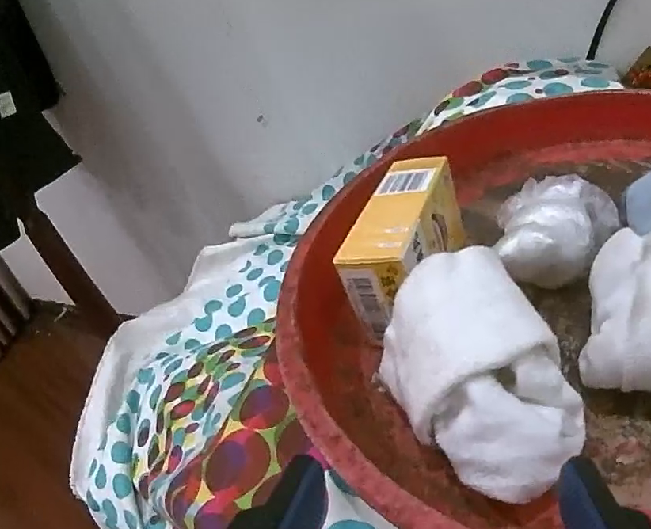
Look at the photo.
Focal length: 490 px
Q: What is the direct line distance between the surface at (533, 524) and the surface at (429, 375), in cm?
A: 6.0 cm
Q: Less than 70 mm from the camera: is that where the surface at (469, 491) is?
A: nope
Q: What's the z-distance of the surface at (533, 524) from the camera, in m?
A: 0.126 m
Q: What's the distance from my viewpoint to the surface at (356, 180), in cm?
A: 28.5 cm
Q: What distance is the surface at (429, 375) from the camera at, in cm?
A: 14.2 cm
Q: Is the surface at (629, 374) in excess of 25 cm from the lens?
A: nope
